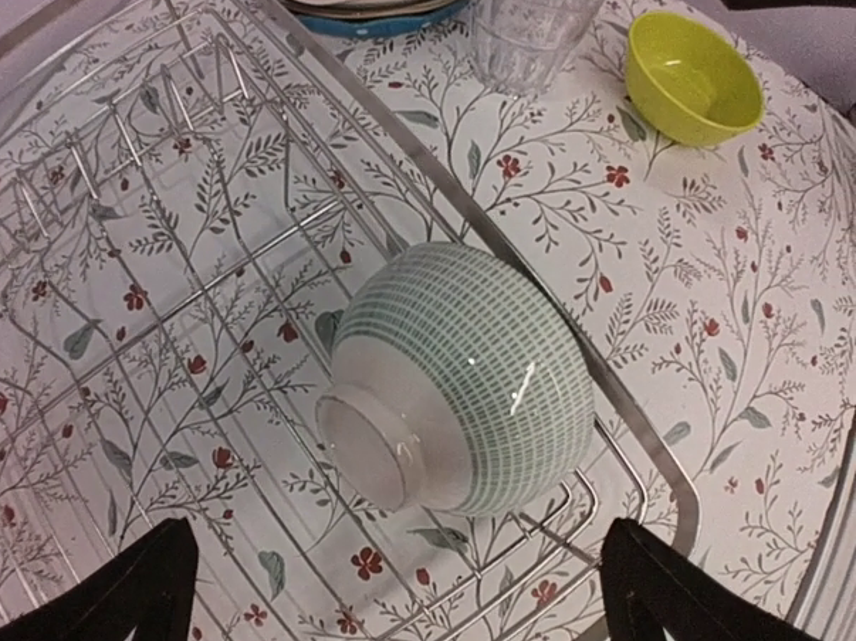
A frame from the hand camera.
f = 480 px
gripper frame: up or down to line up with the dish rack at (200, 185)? up
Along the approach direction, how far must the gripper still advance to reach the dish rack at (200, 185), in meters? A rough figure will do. 0.23
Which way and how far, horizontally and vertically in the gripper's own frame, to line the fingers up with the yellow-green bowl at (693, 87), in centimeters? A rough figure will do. right 23; up 11
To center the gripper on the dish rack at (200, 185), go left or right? left
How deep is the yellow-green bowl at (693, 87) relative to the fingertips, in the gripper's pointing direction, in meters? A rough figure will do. 0.29
